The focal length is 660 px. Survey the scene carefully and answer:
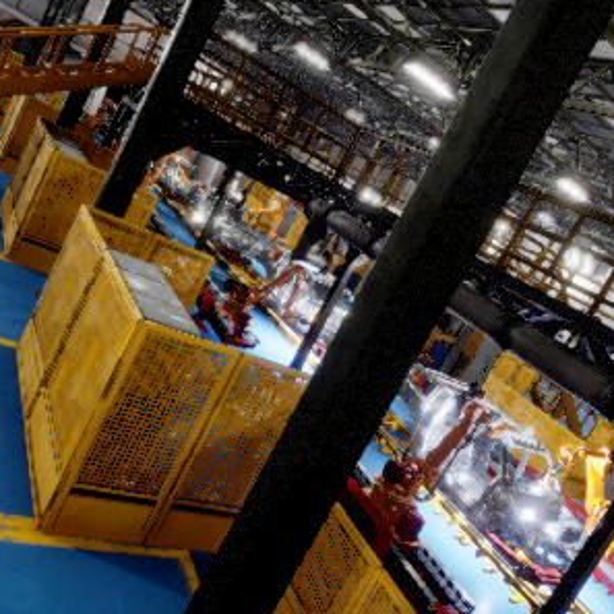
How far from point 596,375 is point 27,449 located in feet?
21.3

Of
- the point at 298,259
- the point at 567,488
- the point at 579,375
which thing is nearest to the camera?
the point at 579,375

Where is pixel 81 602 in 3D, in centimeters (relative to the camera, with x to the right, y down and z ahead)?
(-187, 251, 573)

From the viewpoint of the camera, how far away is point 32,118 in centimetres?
1973

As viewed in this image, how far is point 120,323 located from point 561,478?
13568 millimetres

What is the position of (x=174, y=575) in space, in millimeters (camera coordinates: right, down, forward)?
(-1268, 2657, 6582)

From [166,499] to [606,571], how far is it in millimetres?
8986

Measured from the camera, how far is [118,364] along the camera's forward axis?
602 cm

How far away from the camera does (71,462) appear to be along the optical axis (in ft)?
20.4

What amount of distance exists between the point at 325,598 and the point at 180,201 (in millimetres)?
26053

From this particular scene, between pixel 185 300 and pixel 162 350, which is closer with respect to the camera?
pixel 162 350

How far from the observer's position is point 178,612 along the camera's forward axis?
6.11 m

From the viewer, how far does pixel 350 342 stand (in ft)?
14.5

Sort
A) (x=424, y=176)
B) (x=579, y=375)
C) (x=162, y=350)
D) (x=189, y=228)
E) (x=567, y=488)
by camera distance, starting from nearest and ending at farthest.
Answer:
(x=424, y=176)
(x=162, y=350)
(x=579, y=375)
(x=567, y=488)
(x=189, y=228)

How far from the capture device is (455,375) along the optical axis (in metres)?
23.3

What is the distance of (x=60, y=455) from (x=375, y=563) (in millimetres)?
3195

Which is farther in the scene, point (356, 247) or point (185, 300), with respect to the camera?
point (356, 247)

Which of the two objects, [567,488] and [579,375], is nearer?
[579,375]

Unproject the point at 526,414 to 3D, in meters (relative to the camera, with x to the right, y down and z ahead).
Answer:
(6.17, 3.02, 17.80)

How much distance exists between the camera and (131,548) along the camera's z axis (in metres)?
6.68

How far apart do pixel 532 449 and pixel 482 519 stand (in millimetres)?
1664

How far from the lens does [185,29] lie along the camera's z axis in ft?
35.7

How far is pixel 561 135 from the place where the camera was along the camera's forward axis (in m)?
21.4
